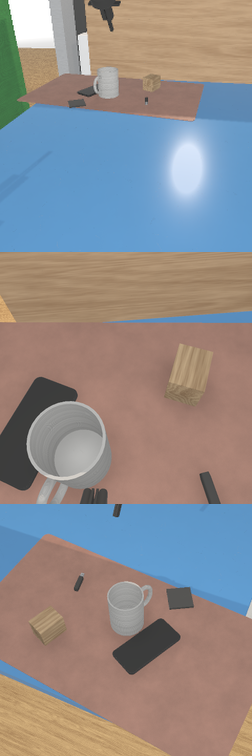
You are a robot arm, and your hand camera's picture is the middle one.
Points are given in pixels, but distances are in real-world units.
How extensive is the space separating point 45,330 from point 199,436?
0.295m

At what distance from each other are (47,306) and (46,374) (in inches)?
17.52

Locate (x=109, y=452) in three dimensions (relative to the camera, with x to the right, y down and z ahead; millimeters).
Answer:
(-19, 87, 306)

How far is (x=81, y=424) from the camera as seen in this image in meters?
0.337

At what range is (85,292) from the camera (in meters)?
0.743

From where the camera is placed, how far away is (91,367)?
1.334 ft

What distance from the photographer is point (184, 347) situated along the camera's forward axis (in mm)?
361

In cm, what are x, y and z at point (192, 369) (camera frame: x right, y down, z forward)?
(8.7, -1.1, 34.5)

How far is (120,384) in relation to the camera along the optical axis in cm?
39.3

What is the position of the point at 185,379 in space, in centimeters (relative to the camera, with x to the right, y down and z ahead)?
(7.6, 0.2, 33.9)

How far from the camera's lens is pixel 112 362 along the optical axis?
1.347 feet

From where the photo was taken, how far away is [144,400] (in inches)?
14.99

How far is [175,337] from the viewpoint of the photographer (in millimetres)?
431

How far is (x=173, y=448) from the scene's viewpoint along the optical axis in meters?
0.350

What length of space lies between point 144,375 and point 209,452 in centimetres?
14.0
